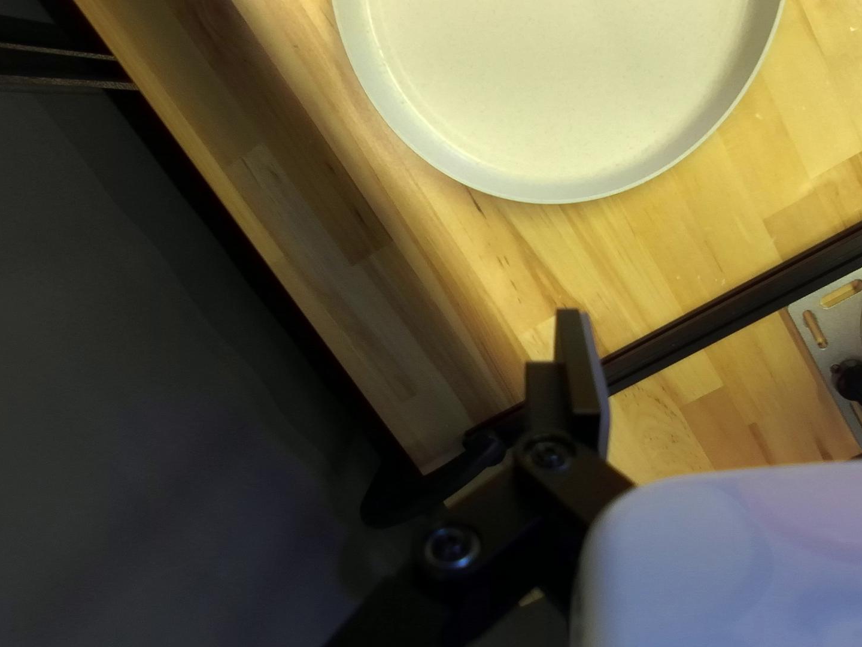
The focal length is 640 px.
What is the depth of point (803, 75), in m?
0.373
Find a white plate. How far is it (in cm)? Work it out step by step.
Pixel: (551, 97)
Opposite edges: (372, 101), (736, 101)
Size in the image = 736 - 372 = 364 px
Physical size: about 21.2 cm
Depth = focal length * physical size / size in the image = 640 * 21.2 / 364 = 37.3 cm
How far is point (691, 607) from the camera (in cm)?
6.5
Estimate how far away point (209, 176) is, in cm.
41.6
